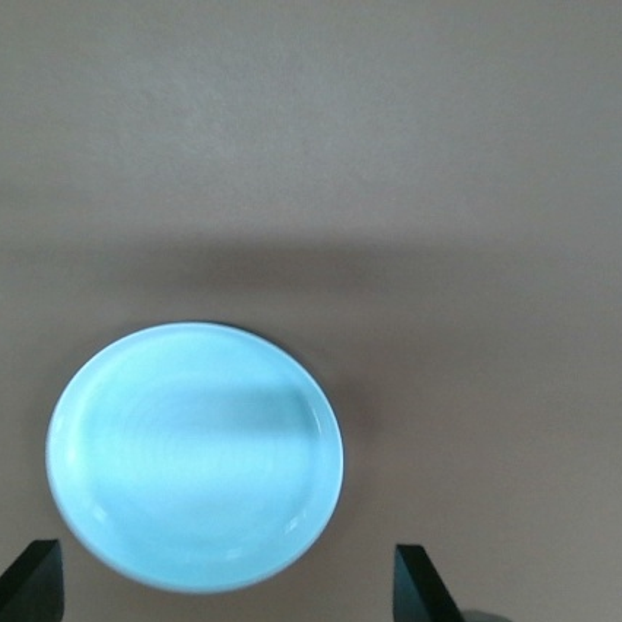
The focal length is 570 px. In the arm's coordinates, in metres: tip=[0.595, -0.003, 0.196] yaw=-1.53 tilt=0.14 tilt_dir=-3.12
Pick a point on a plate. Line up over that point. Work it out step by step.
Plate: at (194, 441)
Going straight down, the gripper lands at: (250, 373)
Gap right in the image ≈ -0.036 m
Gap up in the image ≈ -0.046 m
Image right, in the arm's axes = (cos(yaw), sin(yaw)) = (cos(-1.53), sin(-1.53)) = (0.041, -0.999)
Image up, in the arm's axes = (-sin(yaw), cos(yaw)) = (0.999, 0.041)
Move = gap right * image right + gap up * image up = -0.036 * (0.041, -0.999) + (-0.046) * (0.999, 0.041) = (-0.047, 0.034) m
New position = tip + move = (0.595, -0.003) + (-0.047, 0.034) = (0.548, 0.031) m
Length of the move = sqrt((-0.047)^2 + 0.034^2) = 0.058 m
Lined up to begin with (within 0.02 m)? 0.058 >= 0.02, so no
